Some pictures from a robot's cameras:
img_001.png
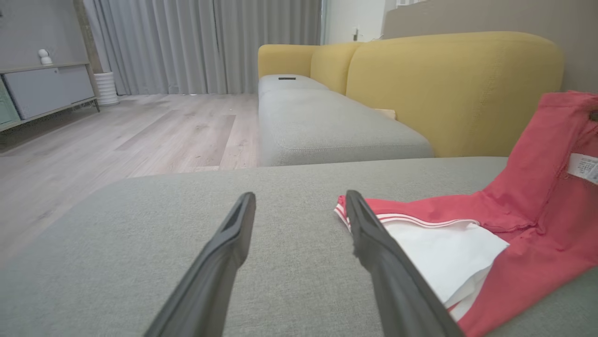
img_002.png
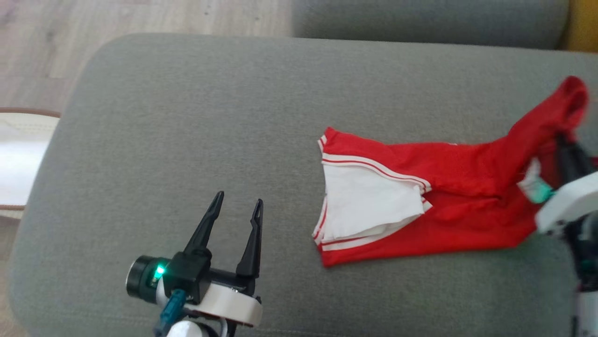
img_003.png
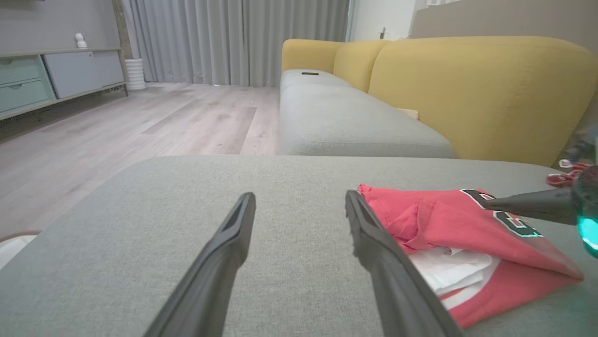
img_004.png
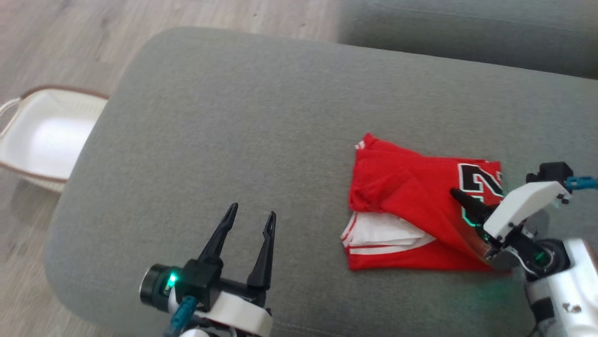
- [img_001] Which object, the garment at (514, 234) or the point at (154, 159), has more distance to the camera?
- the point at (154, 159)
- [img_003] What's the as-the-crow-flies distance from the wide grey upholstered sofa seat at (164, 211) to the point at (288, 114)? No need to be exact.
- 78 cm
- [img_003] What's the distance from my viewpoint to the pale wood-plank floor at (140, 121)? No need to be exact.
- 178 cm
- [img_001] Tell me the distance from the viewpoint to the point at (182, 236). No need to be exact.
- 28 cm
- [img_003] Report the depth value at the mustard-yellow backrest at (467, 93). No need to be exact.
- 76 cm
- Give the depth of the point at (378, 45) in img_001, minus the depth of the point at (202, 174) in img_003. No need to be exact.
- 86 cm
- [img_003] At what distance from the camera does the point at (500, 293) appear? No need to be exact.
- 21 cm
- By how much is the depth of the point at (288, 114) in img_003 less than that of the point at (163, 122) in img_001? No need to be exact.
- 105 cm
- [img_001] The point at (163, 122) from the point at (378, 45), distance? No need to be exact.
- 187 cm
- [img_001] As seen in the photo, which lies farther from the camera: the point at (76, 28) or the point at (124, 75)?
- the point at (124, 75)
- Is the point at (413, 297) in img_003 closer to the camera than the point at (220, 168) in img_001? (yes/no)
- yes
